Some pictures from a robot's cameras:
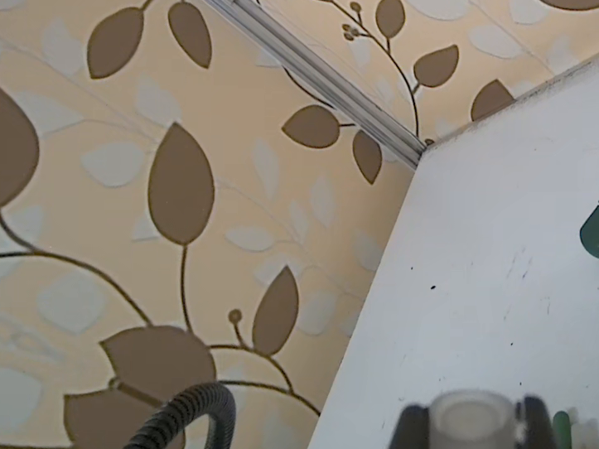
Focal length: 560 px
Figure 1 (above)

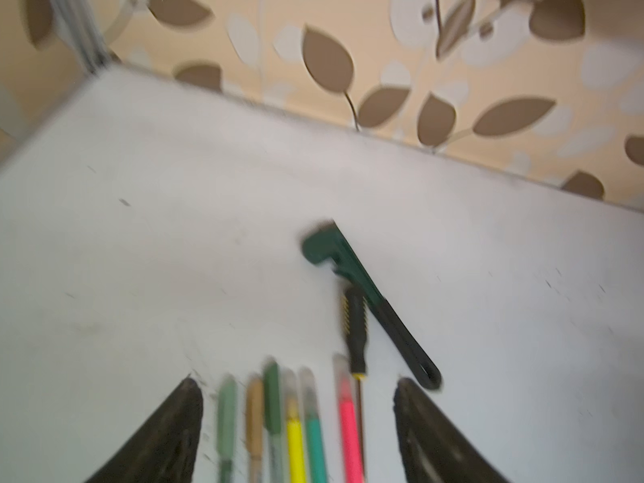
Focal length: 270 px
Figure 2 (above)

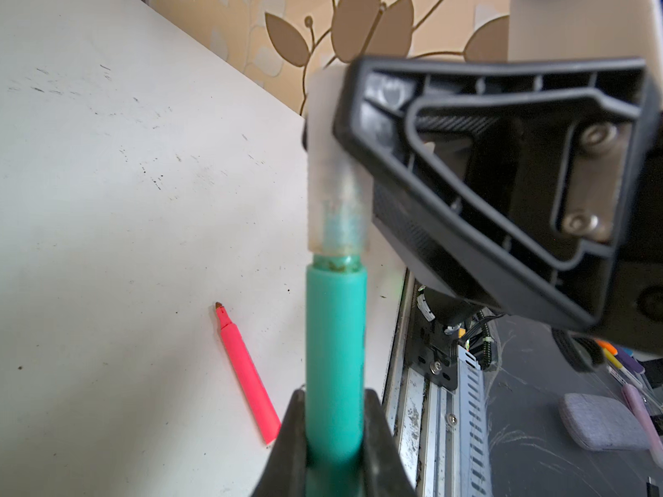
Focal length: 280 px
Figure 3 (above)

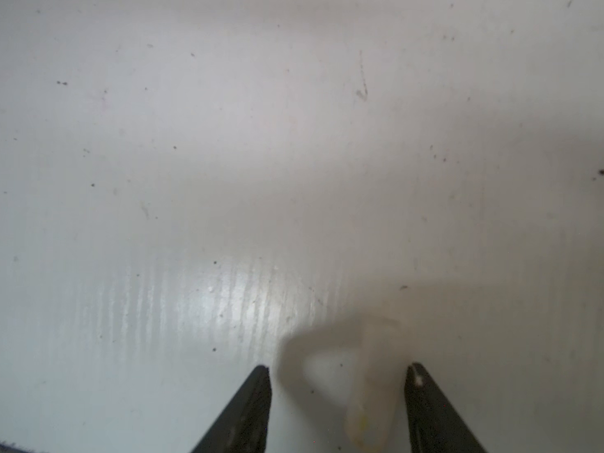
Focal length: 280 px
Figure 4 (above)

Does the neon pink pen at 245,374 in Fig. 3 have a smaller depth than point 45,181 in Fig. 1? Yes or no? Yes.
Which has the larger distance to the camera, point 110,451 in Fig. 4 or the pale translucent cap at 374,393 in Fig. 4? point 110,451 in Fig. 4
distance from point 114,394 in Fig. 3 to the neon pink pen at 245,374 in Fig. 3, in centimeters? 8.6
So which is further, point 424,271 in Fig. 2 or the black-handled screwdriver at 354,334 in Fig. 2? point 424,271 in Fig. 2
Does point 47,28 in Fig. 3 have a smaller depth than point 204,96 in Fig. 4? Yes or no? No.
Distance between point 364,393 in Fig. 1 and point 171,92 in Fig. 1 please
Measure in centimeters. 45.0
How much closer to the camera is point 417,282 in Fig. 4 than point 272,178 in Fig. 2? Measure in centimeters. 31.6
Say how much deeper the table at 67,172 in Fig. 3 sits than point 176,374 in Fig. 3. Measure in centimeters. 5.6
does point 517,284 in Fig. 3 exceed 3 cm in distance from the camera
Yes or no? Yes.
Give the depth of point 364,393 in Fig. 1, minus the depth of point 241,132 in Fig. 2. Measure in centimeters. 23.7
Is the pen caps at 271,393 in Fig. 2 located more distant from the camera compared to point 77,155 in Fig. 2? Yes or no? No.
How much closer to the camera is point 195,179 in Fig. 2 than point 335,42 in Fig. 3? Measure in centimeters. 15.9
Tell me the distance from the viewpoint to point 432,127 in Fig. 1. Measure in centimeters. 89.7
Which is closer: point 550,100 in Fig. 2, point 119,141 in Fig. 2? point 119,141 in Fig. 2
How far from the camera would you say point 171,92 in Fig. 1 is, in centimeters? 82.3
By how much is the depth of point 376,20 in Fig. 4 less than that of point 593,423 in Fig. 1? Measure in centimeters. 29.0
